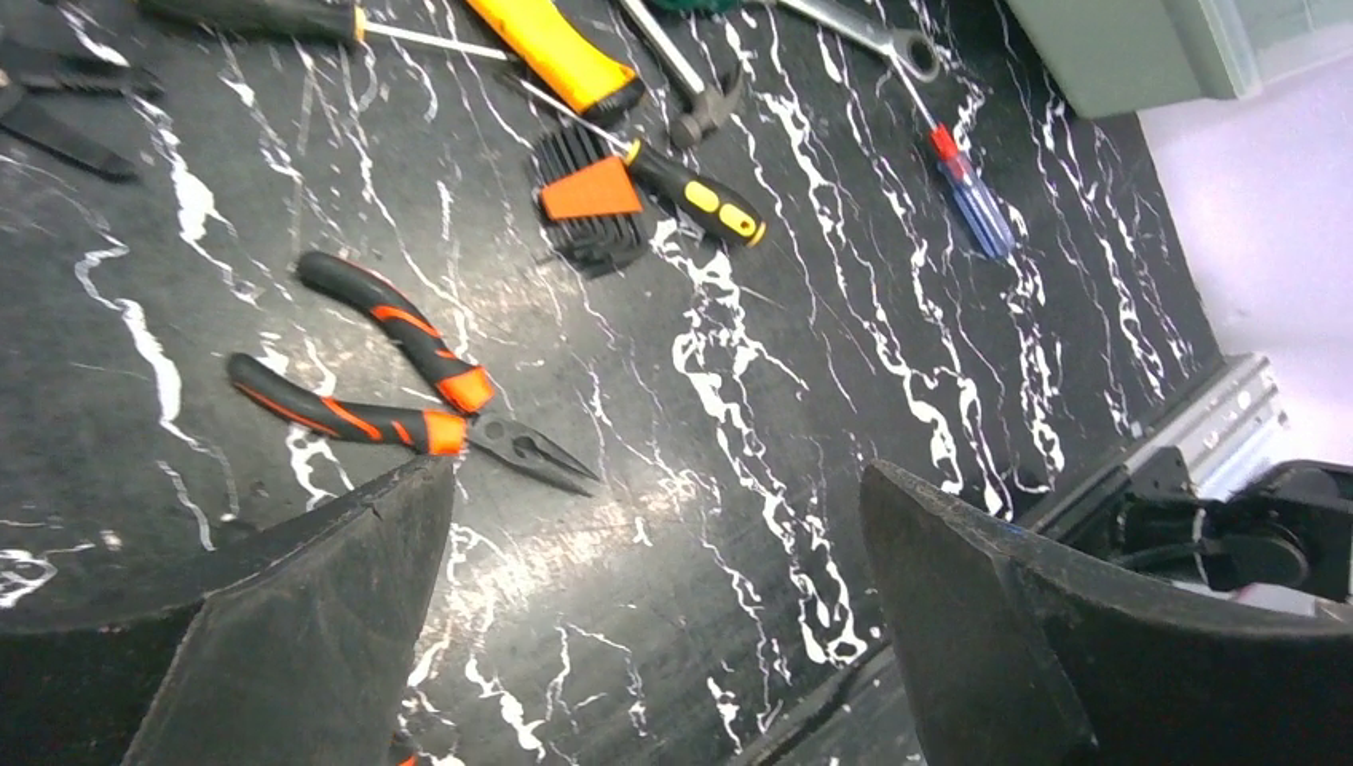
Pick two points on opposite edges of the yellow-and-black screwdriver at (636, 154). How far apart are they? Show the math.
Real span ≈ 14.7 cm
Endpoints: (524, 80), (762, 238)
Span in the image = √((762 - 524)² + (238 - 80)²) = 286 px
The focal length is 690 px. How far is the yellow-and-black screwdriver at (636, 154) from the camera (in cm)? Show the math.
Distance from the camera = focal length × real span / span in the image = 690 × 14.7 / 286 = 35.5 cm
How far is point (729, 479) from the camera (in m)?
0.38
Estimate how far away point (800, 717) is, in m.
0.39
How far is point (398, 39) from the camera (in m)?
0.32
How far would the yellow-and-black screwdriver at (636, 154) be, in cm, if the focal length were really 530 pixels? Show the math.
Distance from the camera = focal length × real span / span in the image = 530 × 14.7 / 286 = 27.2 cm
